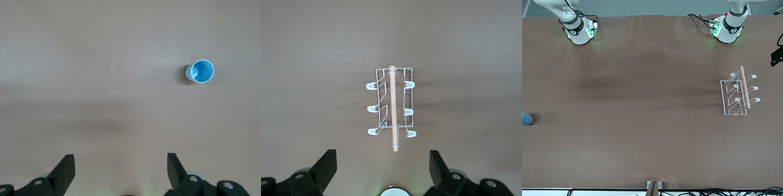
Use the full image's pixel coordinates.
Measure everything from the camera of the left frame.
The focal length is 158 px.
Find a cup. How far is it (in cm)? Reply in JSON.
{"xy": [200, 71], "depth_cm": 61.7}
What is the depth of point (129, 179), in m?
0.705
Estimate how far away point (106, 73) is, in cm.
65.2
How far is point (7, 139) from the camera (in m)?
0.695
